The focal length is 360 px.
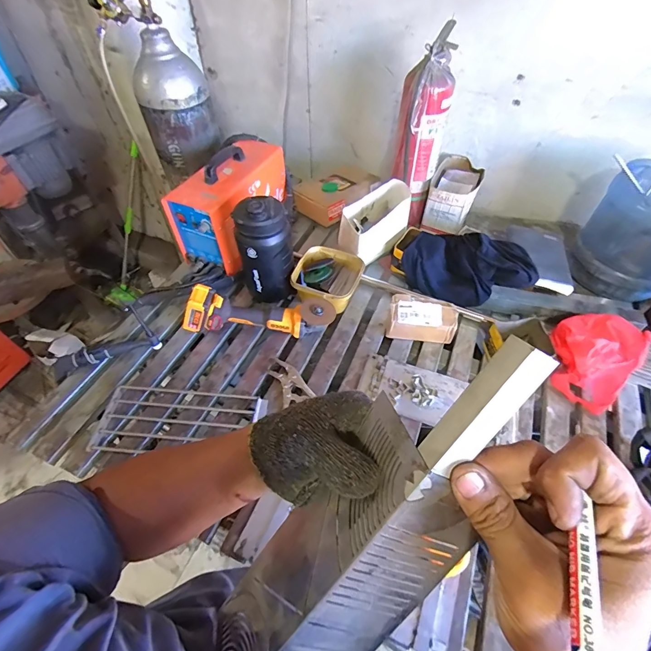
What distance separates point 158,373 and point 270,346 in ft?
0.904

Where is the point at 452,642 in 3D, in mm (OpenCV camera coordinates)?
(200, 500, 568)

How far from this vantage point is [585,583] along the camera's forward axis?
6.51 inches

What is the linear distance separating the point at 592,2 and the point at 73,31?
175.2cm

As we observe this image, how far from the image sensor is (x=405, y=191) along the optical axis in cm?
110.8

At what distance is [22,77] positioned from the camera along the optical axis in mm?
1510

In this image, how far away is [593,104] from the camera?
97.9 centimetres

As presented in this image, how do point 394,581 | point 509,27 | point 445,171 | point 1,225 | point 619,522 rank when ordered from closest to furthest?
point 619,522, point 394,581, point 509,27, point 445,171, point 1,225

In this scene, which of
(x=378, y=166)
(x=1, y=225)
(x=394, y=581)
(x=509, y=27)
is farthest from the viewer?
(x=1, y=225)

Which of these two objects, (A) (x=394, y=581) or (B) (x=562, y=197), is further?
(B) (x=562, y=197)

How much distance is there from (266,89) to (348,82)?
0.295m

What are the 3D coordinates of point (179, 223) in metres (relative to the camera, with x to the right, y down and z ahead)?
(-0.389, -0.273, 0.980)

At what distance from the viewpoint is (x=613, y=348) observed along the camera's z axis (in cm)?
81.2

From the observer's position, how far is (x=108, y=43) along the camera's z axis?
1200mm

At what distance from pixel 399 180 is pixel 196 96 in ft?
2.055

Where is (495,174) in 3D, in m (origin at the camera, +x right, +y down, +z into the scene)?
(0.566, -0.500, 1.201)

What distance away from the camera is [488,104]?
1070 millimetres

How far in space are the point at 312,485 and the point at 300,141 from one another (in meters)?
1.373

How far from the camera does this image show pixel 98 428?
2.593ft

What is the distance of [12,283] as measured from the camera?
131.1cm

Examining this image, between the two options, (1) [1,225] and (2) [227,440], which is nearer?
(2) [227,440]

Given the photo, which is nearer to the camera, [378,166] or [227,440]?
[227,440]

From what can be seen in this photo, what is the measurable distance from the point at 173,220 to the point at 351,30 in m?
0.741
